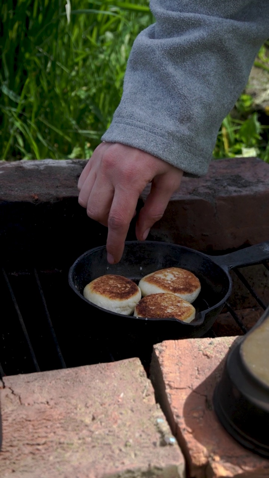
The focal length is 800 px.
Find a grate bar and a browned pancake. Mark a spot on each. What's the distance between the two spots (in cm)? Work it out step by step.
Grate bar: at (49, 321), depth ~ 89.5 cm
Browned pancake: at (171, 283), depth ~ 91.7 cm
Difference in the image plane ~ 14.3 cm
Depth difference = 91.7 - 89.5 = 2.2 cm
Total distance = sqrt(difference in the image plane**2 + depth difference**2) = sqrt(14.3**2 + 2.2**2) = 14.5 cm
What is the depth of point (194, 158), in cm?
83.7
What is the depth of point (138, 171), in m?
0.796
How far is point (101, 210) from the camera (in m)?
0.825
